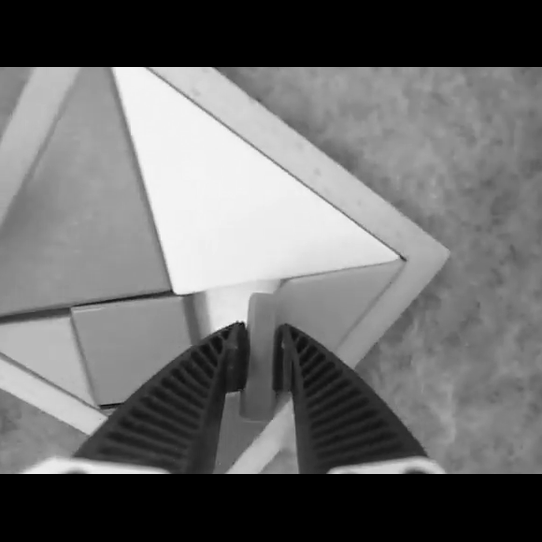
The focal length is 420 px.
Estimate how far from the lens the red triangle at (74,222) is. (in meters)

approximately 0.122 meters

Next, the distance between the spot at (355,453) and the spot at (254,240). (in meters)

approximately 0.065 meters

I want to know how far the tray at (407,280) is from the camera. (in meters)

approximately 0.127 meters

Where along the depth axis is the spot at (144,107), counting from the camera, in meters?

approximately 0.112 meters

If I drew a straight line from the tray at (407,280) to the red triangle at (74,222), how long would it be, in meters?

approximately 0.099 meters

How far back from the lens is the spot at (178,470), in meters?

approximately 0.078 meters

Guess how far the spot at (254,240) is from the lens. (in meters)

approximately 0.123 meters

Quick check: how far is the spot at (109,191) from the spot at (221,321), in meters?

approximately 0.052 meters

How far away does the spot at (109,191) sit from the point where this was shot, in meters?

approximately 0.119 meters

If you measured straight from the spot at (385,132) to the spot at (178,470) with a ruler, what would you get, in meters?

approximately 0.102 meters

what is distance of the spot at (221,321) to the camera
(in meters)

approximately 0.140 meters

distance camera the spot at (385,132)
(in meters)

approximately 0.123 meters

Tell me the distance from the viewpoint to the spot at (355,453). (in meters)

approximately 0.081 meters

